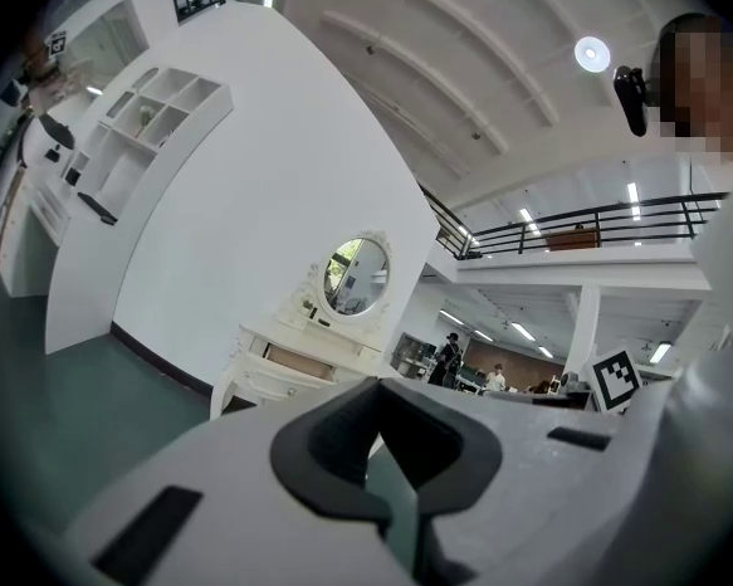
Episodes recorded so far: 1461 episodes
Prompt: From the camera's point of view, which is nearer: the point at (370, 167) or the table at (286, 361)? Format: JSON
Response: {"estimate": "table at (286, 361)"}

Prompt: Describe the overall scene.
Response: This is a wide, fisheye view of a large indoor space with white walls, a green floor and an upper level with a railing. A white vanity stands against a partition near the middle, with white shelving to the left. People and equipment are visible in the background, and part of a person shows at the right edge.

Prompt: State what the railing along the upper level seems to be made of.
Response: The railing seems to be made of black metal.

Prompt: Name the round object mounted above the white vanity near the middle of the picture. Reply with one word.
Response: Mirror

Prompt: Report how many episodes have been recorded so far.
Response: So far, 1461 episodes have been recorded.

